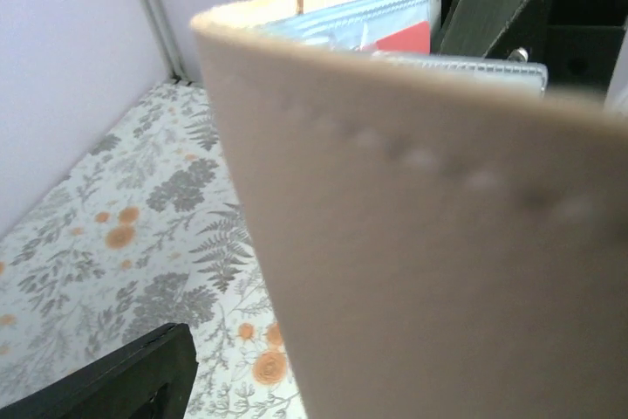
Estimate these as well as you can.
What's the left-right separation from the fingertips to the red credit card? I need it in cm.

right 1.2 cm

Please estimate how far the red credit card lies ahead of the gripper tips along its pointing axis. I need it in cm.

5.6 cm

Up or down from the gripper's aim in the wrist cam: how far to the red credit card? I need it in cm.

up 7.0 cm

